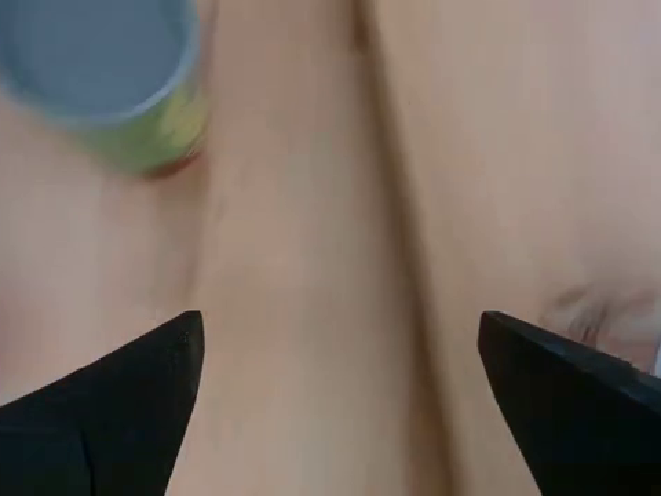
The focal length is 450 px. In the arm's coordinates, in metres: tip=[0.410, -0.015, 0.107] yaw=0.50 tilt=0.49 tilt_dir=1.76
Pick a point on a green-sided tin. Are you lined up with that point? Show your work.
Green-sided tin: pixel (97, 75)
Spot straight below the gripper: (291, 312)
Gap right in the picture ≈ -0.071 m
Gap up in the picture ≈ 0.074 m
Picture right, in the arm's axes = (cos(yaw), sin(yaw)) = (cos(0.50), sin(0.50)) = (0.878, 0.479)
Picture up, in the arm's axes = (-sin(yaw), cos(yaw)) = (-0.479, 0.878)
Move = gap right × picture right + gap up × picture up = -0.071 × (0.878, 0.479) + 0.074 × (-0.479, 0.878) = (-0.098, 0.031) m
Goal = tip + move = (0.410, -0.015) + (-0.098, 0.031) = (0.312, 0.016) m
Length of the move = √((-0.098)² + 0.031²) = 0.103 m
Lined up (within 0.02 m)? 0.103 ≥ 0.02, so no
